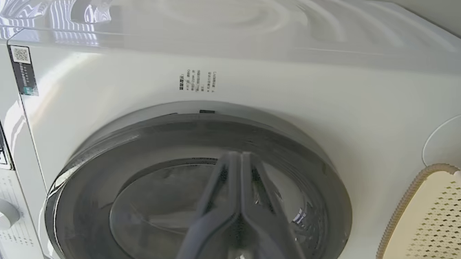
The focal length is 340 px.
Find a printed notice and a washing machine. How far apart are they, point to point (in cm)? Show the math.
Printed notice: at (197, 79), depth ≈ 41.1 cm
Washing machine: at (111, 77), depth ≈ 40.4 cm
Gap across the image ≈ 10.4 cm
Depth gap = 41.1 - 40.4 = 0.7 cm
Straight-line distance = sqrt(gap across the image^2 + depth gap^2) = sqrt(10.4^2 + 0.7^2) = 10.4 cm
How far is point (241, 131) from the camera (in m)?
0.398
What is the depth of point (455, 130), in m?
0.465
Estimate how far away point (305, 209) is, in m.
0.487
